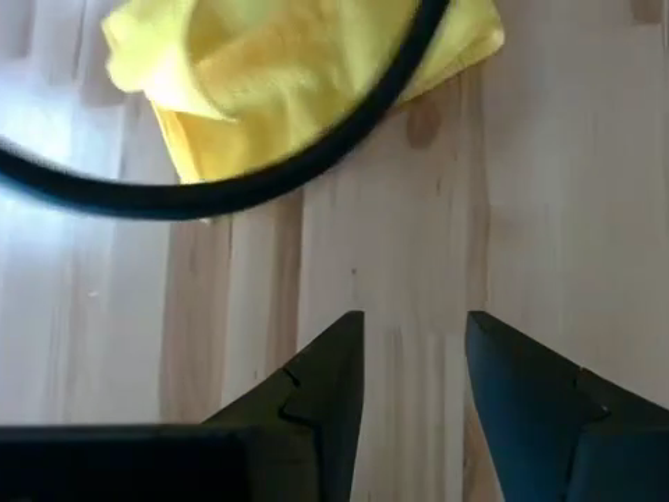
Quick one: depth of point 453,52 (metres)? approx. 0.212 m
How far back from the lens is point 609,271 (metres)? approx. 0.190 m
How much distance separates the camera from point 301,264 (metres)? approx. 0.247 m
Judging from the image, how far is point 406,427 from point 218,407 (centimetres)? approx. 10.7 cm
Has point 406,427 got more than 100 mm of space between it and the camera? yes
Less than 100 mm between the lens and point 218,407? no
